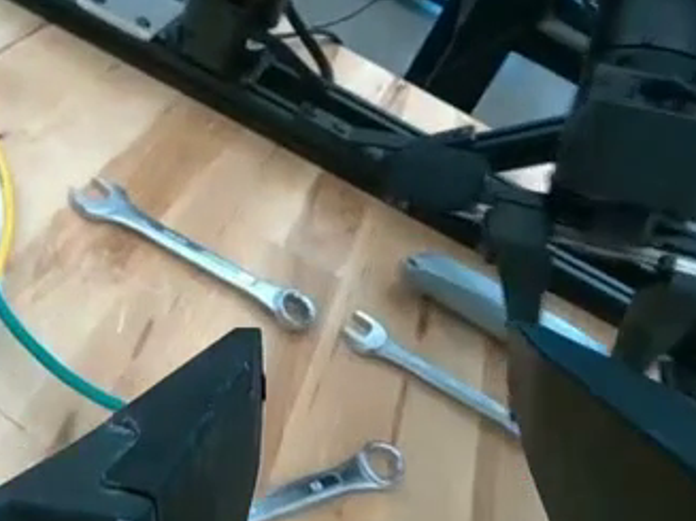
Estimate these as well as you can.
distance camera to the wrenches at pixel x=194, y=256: 33.0 centimetres
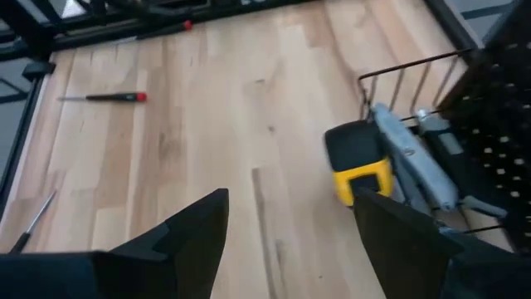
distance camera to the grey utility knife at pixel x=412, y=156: 30.2 centimetres
